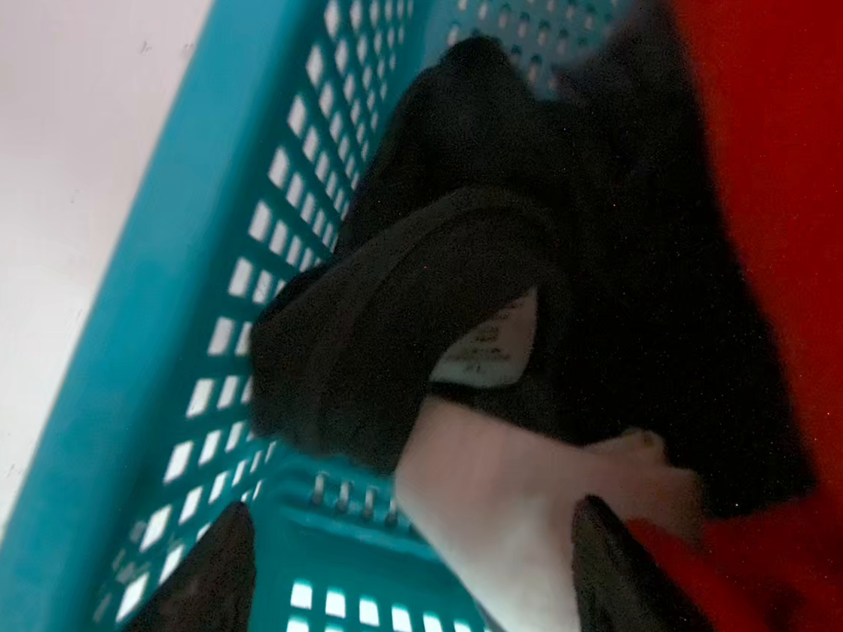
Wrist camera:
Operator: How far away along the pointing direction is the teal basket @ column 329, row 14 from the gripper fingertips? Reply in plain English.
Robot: Looking down the gripper's axis, the fingertips are behind the teal basket @ column 329, row 14 by 2in.
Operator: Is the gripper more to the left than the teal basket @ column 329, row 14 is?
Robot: No
